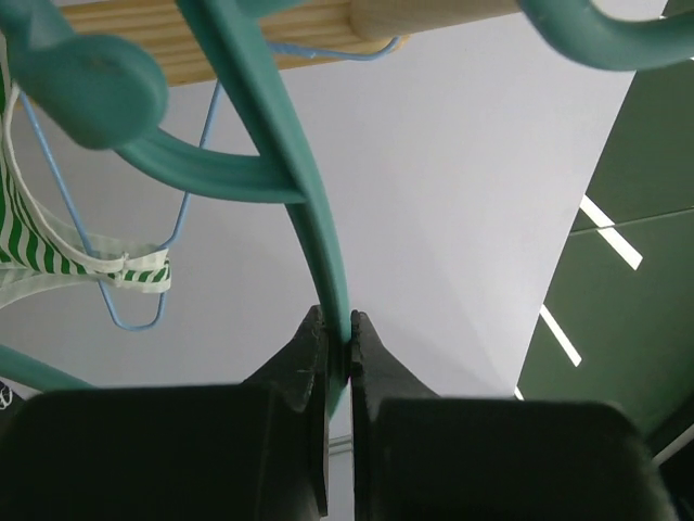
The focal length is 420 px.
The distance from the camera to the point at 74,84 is 63 millimeters.
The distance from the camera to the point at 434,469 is 41 millimeters.
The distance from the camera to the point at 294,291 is 642 millimeters.
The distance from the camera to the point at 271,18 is 240 millimeters.
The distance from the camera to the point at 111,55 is 63 millimeters.
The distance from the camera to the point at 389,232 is 602 millimeters.
